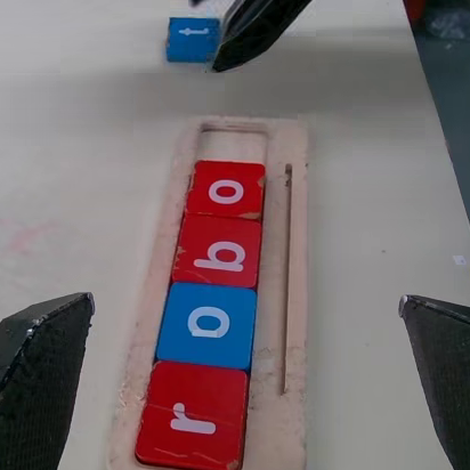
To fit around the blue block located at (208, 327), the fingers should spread 3.1 cm.
